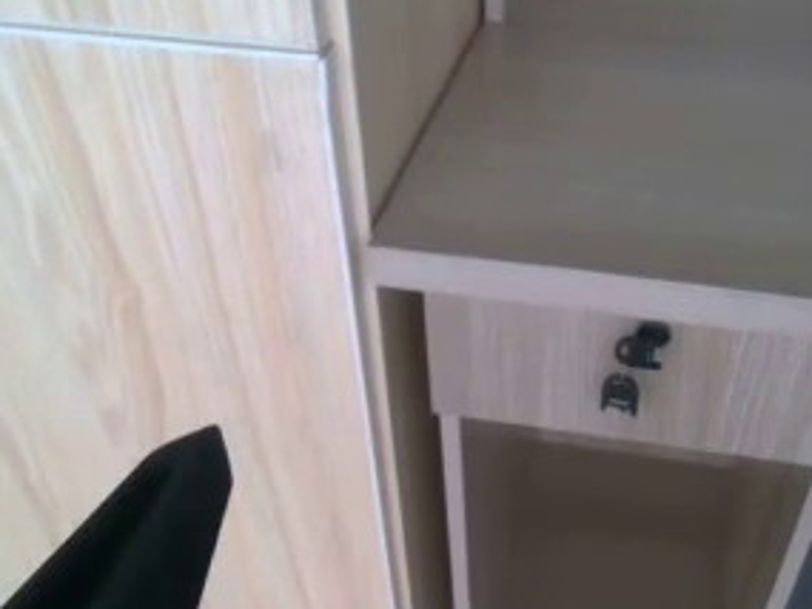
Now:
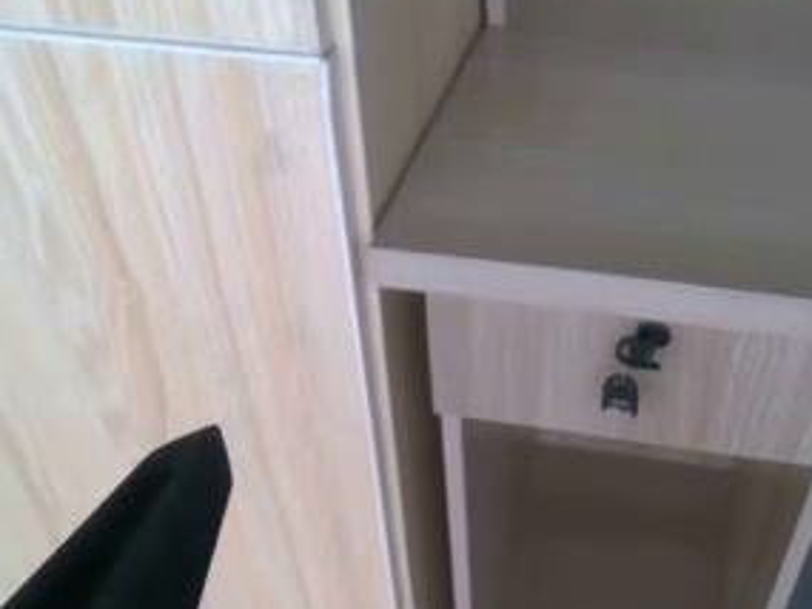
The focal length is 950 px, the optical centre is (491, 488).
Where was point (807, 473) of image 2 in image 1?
[808, 472]
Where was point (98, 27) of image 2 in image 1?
[94, 23]
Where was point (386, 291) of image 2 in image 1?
[384, 290]
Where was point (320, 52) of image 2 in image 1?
[317, 49]
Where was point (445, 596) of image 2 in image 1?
[444, 595]
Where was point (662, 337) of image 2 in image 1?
[662, 336]
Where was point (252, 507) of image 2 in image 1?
[251, 508]
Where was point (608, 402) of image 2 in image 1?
[607, 402]
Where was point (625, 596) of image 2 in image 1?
[624, 595]
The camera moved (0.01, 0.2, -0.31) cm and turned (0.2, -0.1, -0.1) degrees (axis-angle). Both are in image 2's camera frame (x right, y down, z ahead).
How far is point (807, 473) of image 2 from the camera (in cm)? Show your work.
Same point in image 1: (808, 472)
Lens distortion: small
Without the rotation = (808, 472) rotated by (-0.2, 0.1, 0.1) degrees = (810, 476)
Shift in x = 810 − 807 = 3 px, too small to triangulate
Estimated depth ≈ 69.5 cm
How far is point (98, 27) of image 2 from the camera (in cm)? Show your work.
Same point in image 1: (94, 23)
Lens distortion: small
Without the rotation = (94, 23) rotated by (-0.2, 0.1, 0.1) degrees = (97, 27)
Shift in x = 97 − 98 = -1 px, too small to triangulate
Estimated depth ≈ 48.8 cm
